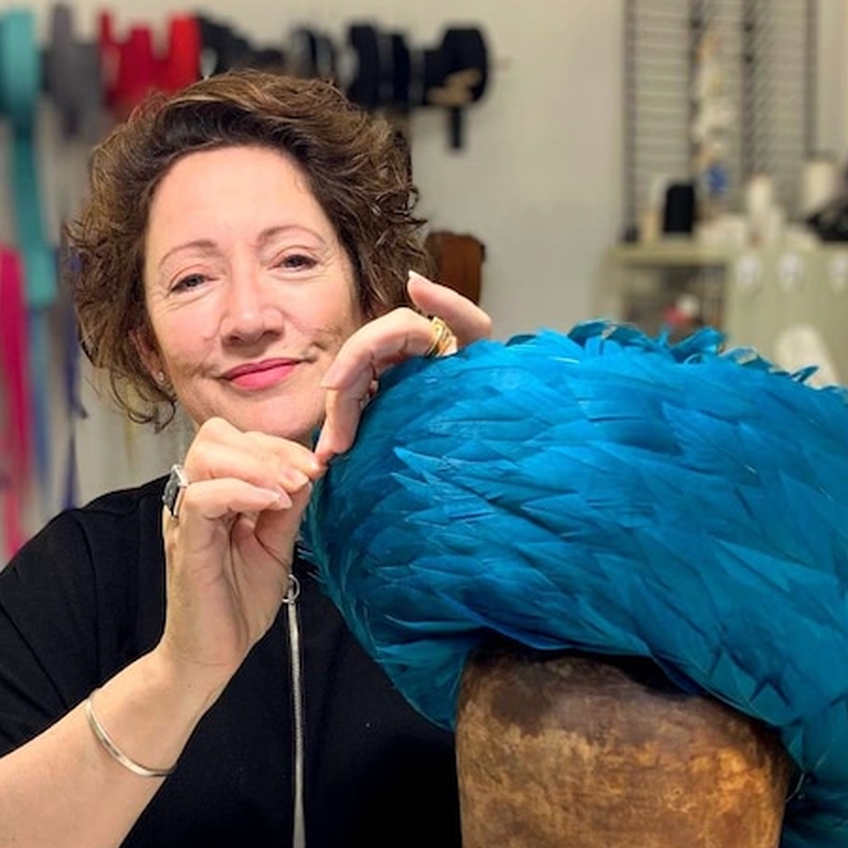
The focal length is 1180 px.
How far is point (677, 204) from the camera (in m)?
1.47
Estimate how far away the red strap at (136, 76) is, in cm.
114.8
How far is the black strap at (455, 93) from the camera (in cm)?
119.8
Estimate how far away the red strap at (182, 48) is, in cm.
121.8
